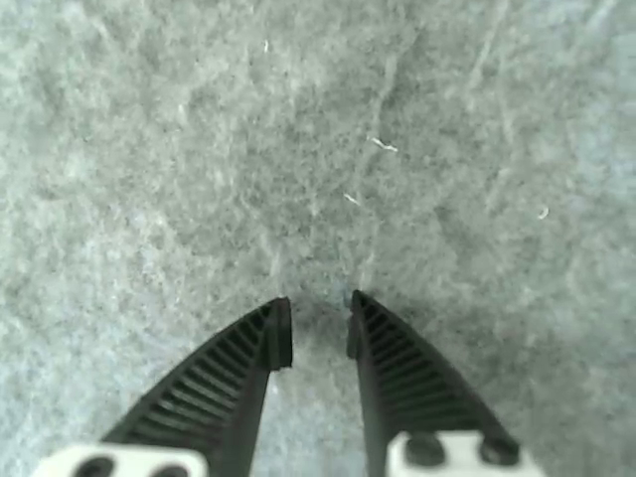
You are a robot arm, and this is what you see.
> Along the viewing direction, how far away is point column 232, row 121? No need to be exact. Tell me briefly.
From the lens, point column 232, row 121 is about 118 mm away.
> In this picture, how far from the camera is point column 551, row 143? No need to be exact. Tell me briefly.
Point column 551, row 143 appears at a camera distance of 113 mm.
> i need the depth for point column 150, row 150
No need to be exact. Tell me briefly.
The distance from the camera to point column 150, row 150 is 120 mm.
> Checking: how far is point column 531, row 187 from my camera right now? No need to be exact. Tell me briefly.
From the lens, point column 531, row 187 is about 115 mm away.
